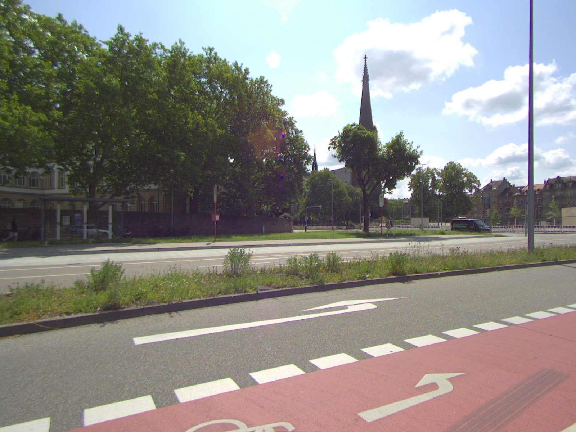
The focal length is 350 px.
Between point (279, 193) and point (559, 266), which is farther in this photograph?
point (279, 193)

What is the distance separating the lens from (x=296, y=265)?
8.38m

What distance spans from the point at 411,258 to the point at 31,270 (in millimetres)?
11099

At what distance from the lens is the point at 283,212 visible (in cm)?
6507

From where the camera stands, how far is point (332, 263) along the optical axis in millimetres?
9079

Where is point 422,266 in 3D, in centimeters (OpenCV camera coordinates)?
(366, 134, 977)

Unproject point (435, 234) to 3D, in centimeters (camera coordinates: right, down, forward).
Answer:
(1237, 152, 2999)

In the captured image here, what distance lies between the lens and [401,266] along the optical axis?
29.4 ft

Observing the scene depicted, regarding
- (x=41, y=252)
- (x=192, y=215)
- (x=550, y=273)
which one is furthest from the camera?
(x=192, y=215)

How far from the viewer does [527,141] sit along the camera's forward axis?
14144 mm

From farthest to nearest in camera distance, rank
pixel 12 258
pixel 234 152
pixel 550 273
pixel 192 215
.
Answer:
pixel 192 215 > pixel 234 152 > pixel 12 258 > pixel 550 273

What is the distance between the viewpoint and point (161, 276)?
6814mm

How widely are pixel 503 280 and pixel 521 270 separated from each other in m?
2.04

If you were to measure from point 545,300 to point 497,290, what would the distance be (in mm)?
920

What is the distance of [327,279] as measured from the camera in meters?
7.67

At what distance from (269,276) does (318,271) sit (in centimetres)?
132

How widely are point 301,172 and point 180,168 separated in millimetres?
23297

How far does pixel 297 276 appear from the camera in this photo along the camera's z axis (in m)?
7.57

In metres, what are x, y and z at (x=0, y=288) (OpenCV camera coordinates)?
(-5.87, 1.41, 7.09)

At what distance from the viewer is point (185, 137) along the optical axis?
31.1 m

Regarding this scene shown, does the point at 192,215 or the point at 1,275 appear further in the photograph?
the point at 192,215

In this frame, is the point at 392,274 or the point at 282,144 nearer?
the point at 392,274

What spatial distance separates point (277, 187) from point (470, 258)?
115ft
